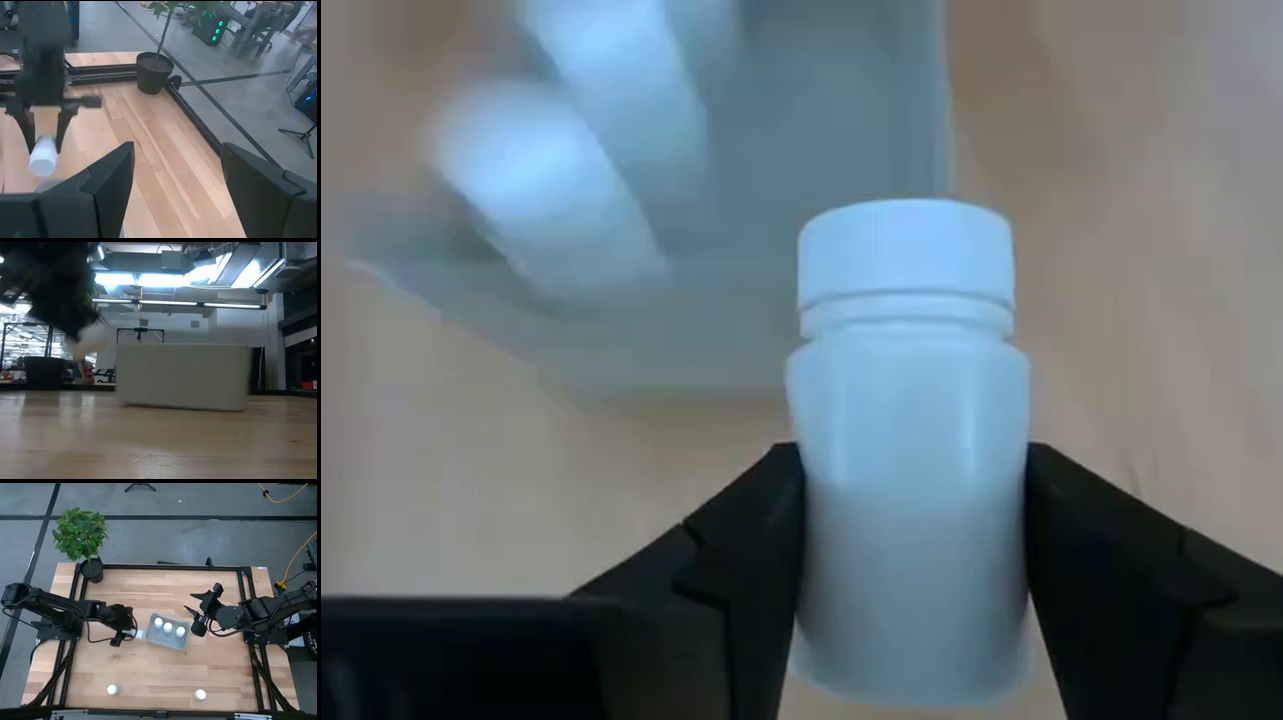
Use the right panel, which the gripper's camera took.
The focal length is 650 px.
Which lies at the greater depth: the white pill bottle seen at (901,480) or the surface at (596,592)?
The white pill bottle seen at (901,480)
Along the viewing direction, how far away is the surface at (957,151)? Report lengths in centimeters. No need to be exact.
25 cm
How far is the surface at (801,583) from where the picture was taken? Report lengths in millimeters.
98 mm
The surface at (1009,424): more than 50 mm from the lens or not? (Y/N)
Y
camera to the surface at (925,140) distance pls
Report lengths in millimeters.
253 mm
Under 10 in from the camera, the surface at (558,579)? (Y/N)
Y
